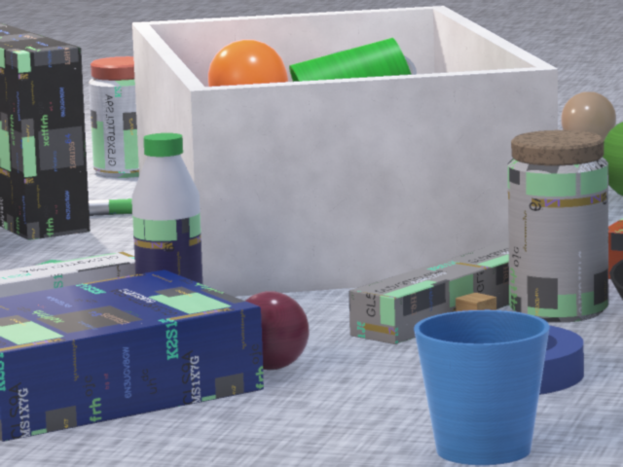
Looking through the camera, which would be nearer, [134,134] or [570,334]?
[570,334]

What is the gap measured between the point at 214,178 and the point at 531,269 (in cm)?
27.1

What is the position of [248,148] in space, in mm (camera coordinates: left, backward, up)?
(50, -2058, 68)

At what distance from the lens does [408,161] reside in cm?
208.5

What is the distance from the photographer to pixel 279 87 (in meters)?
2.052

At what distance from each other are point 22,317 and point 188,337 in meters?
0.118

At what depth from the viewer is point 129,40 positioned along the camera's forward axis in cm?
347.9

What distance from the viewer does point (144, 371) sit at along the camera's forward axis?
5.783 feet

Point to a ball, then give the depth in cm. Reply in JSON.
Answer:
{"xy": [589, 114], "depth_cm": 261.9}

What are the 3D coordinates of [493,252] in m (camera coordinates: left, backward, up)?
(-0.144, -2.050, -0.015)

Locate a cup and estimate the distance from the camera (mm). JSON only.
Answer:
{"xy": [482, 382], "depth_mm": 1614}

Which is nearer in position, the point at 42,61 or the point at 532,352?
the point at 532,352

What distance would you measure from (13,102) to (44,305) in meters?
0.501

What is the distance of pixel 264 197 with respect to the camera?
206.9 cm

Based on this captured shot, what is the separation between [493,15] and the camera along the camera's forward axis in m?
3.612

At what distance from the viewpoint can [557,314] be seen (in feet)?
6.446

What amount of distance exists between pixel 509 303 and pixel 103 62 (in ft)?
2.304

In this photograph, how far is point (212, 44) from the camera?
242.8 cm

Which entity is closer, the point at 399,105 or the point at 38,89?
the point at 399,105
